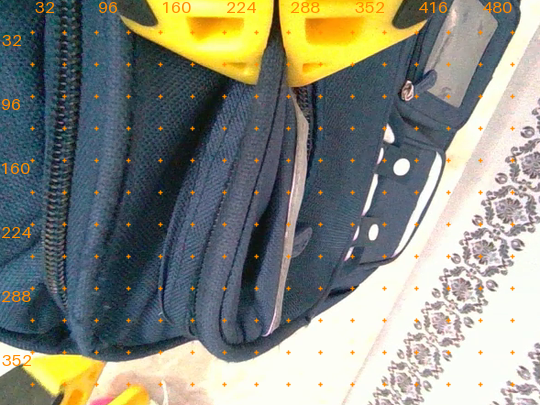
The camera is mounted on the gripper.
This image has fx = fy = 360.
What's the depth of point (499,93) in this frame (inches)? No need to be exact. 16 in
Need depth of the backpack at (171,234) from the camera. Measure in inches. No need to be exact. 4 in
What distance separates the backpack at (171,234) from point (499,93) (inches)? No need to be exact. 18 in
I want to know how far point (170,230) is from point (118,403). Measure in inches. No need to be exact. 9 in
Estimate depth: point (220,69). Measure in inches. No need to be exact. 3 in
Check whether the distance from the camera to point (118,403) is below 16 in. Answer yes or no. yes
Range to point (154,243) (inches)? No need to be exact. 4 in
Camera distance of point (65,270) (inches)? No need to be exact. 4 in
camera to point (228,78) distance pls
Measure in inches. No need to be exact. 4 in
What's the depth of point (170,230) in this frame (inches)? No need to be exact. 4 in
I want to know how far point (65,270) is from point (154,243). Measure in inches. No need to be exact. 1 in
